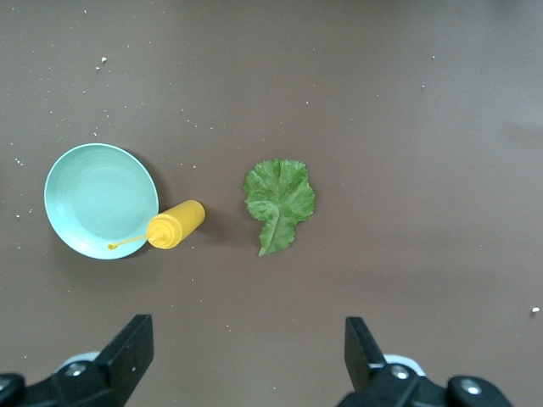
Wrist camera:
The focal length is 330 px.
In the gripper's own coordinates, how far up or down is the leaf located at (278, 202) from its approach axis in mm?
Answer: 19 mm up.
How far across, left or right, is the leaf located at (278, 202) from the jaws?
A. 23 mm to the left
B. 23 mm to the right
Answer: B. 23 mm to the right
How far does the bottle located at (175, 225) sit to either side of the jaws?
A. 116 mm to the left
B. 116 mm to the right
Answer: A. 116 mm to the left
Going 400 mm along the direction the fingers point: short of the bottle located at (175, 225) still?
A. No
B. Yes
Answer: A. No
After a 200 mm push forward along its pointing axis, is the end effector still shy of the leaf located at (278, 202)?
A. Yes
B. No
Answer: A. Yes
